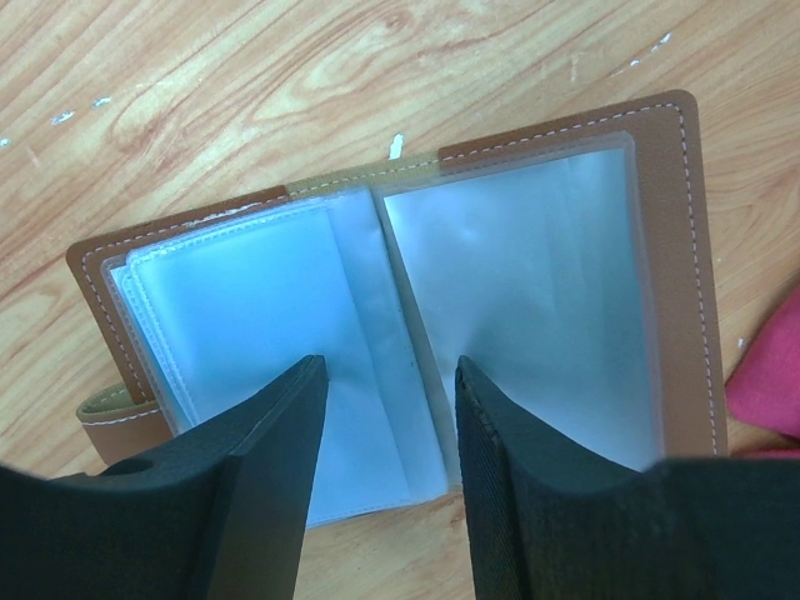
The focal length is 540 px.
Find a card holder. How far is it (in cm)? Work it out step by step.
Pixel: (509, 250)
Edge pixels: (121, 370), (710, 271)
Apparent span = sqrt((710 - 121)^2 + (370 - 271)^2) = 597 px
Physical span ≈ 15.1 cm
Depth = focal length * physical span / apparent span = 540 * 15.1 / 597 = 13.7 cm
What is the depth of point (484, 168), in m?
0.124
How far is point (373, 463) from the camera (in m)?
0.152
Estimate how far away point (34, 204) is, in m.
0.140
